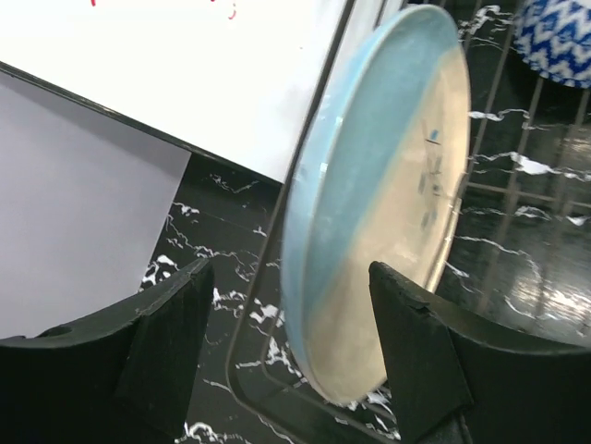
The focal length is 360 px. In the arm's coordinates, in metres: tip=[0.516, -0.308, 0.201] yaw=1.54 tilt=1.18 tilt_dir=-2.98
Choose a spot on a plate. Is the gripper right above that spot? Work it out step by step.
Plate: pixel (380, 170)
Spot straight below the gripper: (292, 272)
Error right in the picture ≈ 0.035 m
Error up in the picture ≈ 0.049 m
Picture right, in the arm's axes = (cos(yaw), sin(yaw)) = (cos(1.54), sin(1.54)) = (0.031, 1.000)
Picture up, in the arm's axes = (-sin(yaw), cos(yaw)) = (-1.000, 0.031)
Move = error right × picture right + error up × picture up = 0.035 × (0.031, 1.000) + 0.049 × (-1.000, 0.031) = (-0.048, 0.037) m
Target = tip + move = (0.516, -0.308) + (-0.048, 0.037) = (0.468, -0.271) m
Length of the move = √((-0.048)² + 0.037²) = 0.061 m
Lined up (within 0.02 m)? 0.061 ≥ 0.02, so no
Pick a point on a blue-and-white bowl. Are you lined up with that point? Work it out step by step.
Blue-and-white bowl: pixel (552, 28)
Spot straight below the gripper: (292, 272)
Error right in the picture ≈ 0.139 m
Error up in the picture ≈ 0.174 m
Picture right, in the arm's axes = (cos(yaw), sin(yaw)) = (cos(1.54), sin(1.54)) = (0.031, 1.000)
Picture up, in the arm's axes = (-sin(yaw), cos(yaw)) = (-1.000, 0.031)
Move = error right × picture right + error up × picture up = 0.139 × (0.031, 1.000) + 0.174 × (-1.000, 0.031) = (-0.170, 0.144) m
Target = tip + move = (0.516, -0.308) + (-0.170, 0.144) = (0.346, -0.164) m
Length of the move = √((-0.170)² + 0.144²) = 0.223 m
Lined up (within 0.02 m)? 0.223 ≥ 0.02, so no
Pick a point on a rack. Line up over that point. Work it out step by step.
Rack: pixel (270, 388)
Spot straight below the gripper: (292, 272)
Error right in the picture ≈ -0.109 m
Error up in the picture ≈ -0.077 m
Picture right, in the arm's axes = (cos(yaw), sin(yaw)) = (cos(1.54), sin(1.54)) = (0.031, 1.000)
Picture up, in the arm's axes = (-sin(yaw), cos(yaw)) = (-1.000, 0.031)
Move = error right × picture right + error up × picture up = -0.109 × (0.031, 1.000) + (-0.077) × (-1.000, 0.031) = (0.074, -0.111) m
Target = tip + move = (0.516, -0.308) + (0.074, -0.111) = (0.590, -0.419) m
Length of the move = √(0.074² + (-0.111)²) = 0.133 m
Already lined up (within 0.02 m)? 0.133 ≥ 0.02, so no
